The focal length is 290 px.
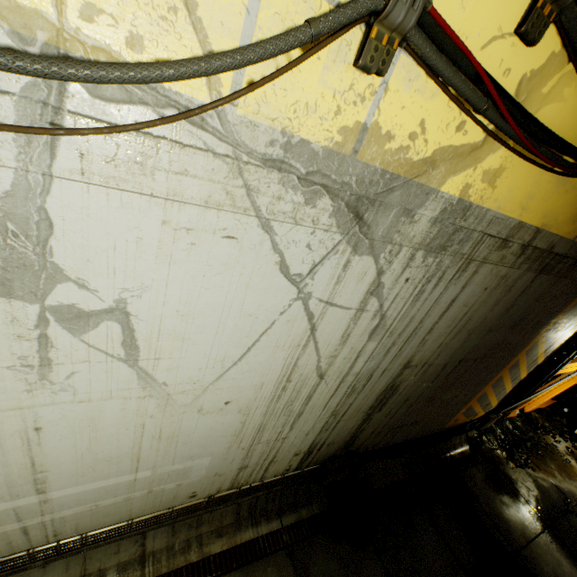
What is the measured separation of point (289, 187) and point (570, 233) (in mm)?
3613

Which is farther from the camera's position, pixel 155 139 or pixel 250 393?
pixel 250 393

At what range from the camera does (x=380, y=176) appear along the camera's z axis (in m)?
1.89

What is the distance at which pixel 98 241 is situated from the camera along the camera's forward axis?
1.48 m

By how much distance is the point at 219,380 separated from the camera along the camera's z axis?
252cm

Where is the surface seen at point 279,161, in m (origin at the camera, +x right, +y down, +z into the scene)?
(-0.05, -0.70, 1.59)

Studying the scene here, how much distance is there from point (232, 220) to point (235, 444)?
9.02ft

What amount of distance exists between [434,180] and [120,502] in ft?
14.2

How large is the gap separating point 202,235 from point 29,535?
3.61 m

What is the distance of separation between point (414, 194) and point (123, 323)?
7.11 feet

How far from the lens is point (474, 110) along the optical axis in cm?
183

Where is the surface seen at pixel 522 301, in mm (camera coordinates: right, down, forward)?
(3210, 179, 3959)

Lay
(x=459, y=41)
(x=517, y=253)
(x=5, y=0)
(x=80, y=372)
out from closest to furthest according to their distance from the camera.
(x=5, y=0) < (x=459, y=41) < (x=80, y=372) < (x=517, y=253)

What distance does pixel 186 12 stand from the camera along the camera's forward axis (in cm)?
112

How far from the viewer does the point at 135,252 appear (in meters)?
1.59

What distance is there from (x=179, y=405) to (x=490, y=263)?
3.39 m

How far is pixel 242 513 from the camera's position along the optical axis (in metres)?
4.52

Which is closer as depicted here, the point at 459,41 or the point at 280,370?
the point at 459,41

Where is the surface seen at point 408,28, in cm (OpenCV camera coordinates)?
(56, -122, 135)

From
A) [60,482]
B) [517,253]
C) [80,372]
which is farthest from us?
[517,253]

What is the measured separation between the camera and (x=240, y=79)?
4.28ft

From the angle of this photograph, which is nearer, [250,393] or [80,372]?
[80,372]

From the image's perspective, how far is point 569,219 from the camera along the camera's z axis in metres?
3.13
